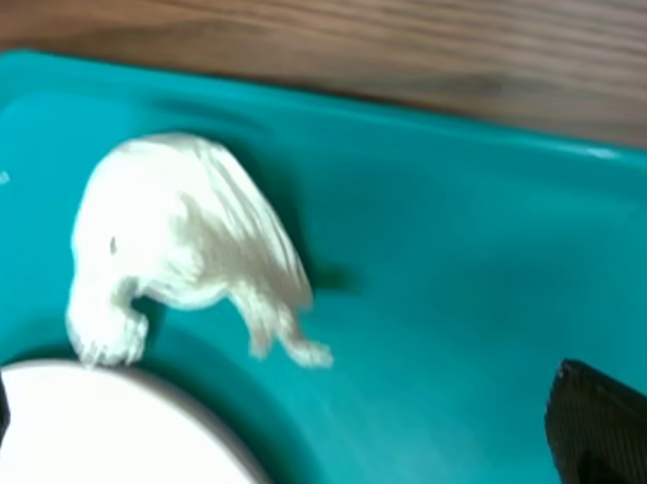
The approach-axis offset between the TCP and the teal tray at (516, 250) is 87 mm.
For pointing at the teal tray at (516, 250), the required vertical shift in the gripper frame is down.
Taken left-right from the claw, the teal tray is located 79 mm right.
